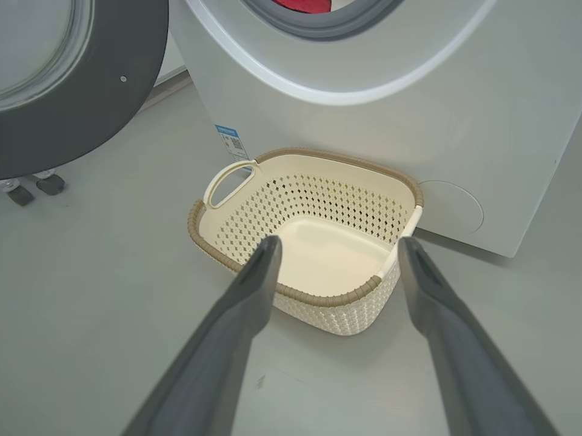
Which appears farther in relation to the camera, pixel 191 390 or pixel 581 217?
pixel 581 217

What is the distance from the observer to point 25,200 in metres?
0.87

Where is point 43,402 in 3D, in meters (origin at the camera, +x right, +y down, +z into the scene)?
(-0.351, 0.262, 0.426)

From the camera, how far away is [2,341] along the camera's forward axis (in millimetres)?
539

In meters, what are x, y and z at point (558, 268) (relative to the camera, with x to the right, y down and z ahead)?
(0.384, 0.071, 0.373)

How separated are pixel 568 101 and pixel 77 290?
0.78 m

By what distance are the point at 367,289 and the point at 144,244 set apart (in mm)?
517

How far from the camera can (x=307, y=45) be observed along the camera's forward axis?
403 mm

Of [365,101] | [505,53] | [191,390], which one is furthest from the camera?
[365,101]

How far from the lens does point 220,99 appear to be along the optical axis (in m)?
0.57

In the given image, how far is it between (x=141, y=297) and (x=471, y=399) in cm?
57.5

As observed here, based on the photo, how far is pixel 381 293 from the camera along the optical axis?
333 millimetres

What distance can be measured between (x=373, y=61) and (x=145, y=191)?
65.4 centimetres

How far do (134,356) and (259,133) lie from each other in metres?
0.41

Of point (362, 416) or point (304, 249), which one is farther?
point (304, 249)

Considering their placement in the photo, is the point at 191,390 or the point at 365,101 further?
the point at 365,101

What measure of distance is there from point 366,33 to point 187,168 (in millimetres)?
616

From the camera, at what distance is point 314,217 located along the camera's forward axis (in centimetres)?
54.7

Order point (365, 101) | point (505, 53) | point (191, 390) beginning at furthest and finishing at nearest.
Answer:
point (365, 101) > point (505, 53) > point (191, 390)

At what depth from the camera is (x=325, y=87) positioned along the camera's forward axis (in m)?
0.42

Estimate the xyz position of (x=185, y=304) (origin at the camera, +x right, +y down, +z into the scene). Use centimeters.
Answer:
(-17.3, 14.2, 49.9)

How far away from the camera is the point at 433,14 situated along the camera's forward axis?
0.945ft

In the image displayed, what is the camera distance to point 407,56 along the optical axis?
0.33 meters
